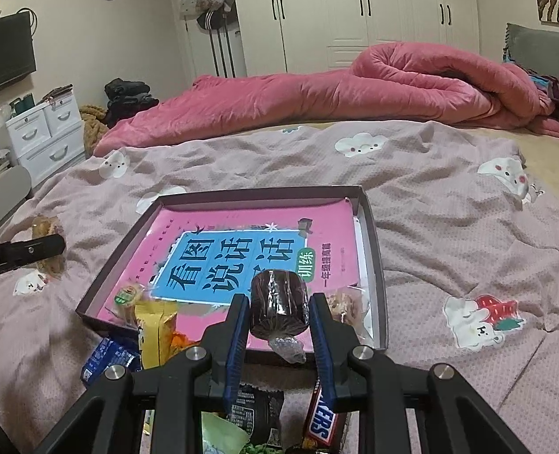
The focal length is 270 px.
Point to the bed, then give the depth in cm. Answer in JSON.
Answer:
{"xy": [482, 258], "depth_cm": 23.5}

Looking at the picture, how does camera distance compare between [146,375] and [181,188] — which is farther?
[181,188]

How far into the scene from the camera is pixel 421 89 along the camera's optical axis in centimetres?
64.3

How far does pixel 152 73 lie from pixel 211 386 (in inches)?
123.19

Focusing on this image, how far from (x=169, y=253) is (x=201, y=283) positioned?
0.254ft

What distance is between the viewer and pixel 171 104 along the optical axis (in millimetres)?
897

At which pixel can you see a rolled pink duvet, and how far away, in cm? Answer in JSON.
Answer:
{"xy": [372, 91], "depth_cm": 65.1}

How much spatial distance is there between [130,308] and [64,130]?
1.588 m

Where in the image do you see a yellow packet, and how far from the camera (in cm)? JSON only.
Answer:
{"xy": [156, 331], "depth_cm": 17.2}

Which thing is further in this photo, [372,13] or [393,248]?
[372,13]

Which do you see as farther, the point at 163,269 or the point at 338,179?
the point at 338,179

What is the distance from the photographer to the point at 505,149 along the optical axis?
0.369m

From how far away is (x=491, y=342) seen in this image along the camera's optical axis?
157 mm

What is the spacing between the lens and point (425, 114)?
2.061 feet

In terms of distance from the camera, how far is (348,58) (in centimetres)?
211.4

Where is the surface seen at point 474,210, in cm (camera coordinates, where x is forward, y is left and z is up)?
(27.7, -24.6, 2.2)

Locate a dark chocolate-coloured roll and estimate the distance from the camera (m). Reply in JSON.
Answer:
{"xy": [279, 302], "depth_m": 0.115}

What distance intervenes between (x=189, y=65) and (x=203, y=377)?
12.110 feet

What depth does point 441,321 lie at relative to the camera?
0.200 meters

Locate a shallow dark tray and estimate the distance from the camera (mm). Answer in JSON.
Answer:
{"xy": [376, 258], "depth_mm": 240}

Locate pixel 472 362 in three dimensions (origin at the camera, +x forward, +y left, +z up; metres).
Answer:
(0.152, -0.150, -0.105)

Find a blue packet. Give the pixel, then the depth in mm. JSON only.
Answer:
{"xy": [109, 358], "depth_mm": 187}

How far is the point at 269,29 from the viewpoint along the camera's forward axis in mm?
2047
